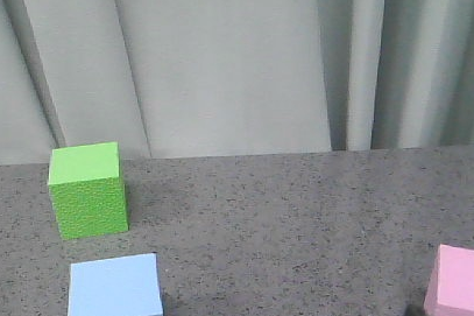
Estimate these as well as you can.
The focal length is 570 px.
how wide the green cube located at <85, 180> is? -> 6.2 centimetres.
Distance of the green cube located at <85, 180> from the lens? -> 48.4 centimetres.
